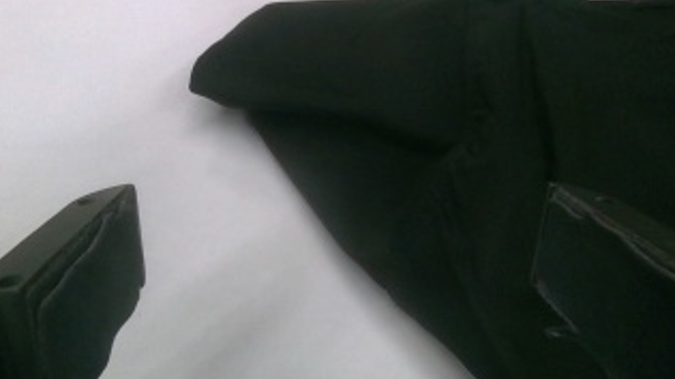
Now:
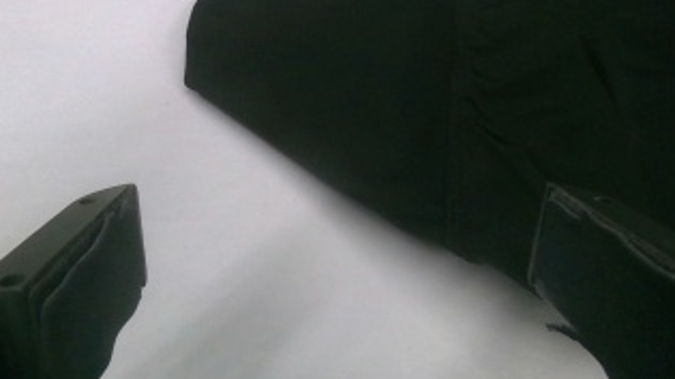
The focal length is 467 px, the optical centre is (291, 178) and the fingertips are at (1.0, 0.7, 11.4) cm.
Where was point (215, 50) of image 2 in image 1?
[227, 78]
